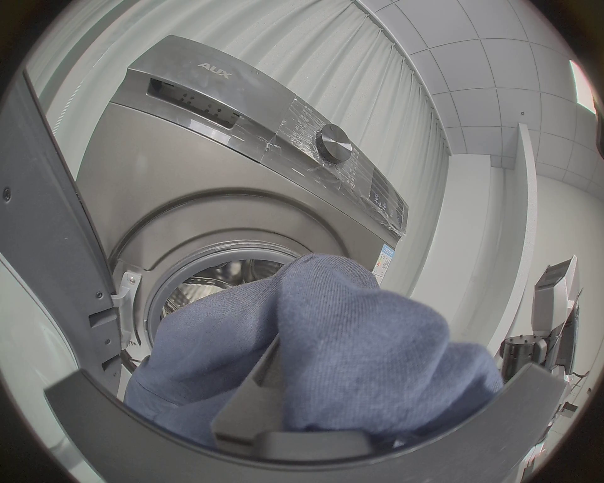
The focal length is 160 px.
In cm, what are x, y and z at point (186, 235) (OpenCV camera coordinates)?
(-13.8, -0.7, 17.0)

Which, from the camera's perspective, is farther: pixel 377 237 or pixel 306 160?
pixel 377 237

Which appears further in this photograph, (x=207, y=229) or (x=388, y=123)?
(x=388, y=123)

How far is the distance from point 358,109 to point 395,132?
18.82 inches

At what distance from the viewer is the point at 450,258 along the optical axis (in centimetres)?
172.9

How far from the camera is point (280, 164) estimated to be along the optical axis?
0.627 feet

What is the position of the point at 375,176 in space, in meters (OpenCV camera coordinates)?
(0.142, -0.125, 0.285)

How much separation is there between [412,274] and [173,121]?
8.054 feet

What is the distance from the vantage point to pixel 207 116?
0.449ft

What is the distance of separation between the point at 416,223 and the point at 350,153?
1.820 metres

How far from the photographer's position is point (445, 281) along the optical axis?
5.600 feet

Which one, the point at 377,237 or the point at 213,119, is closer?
the point at 213,119

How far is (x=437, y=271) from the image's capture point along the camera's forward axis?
1.826 metres

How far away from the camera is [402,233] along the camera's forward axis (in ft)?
1.183

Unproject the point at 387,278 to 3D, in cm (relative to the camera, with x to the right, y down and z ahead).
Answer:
(85.9, 37.8, 150.3)

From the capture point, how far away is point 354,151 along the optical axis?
0.818ft

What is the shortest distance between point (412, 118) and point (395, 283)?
178.1 cm

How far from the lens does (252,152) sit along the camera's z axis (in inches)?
6.74

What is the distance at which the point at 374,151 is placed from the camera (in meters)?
1.004

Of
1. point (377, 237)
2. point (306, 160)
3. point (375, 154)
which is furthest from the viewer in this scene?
point (375, 154)

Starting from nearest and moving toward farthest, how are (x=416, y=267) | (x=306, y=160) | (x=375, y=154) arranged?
(x=306, y=160) → (x=375, y=154) → (x=416, y=267)

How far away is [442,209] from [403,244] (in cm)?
127.4

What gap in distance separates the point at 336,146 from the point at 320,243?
15.1 centimetres
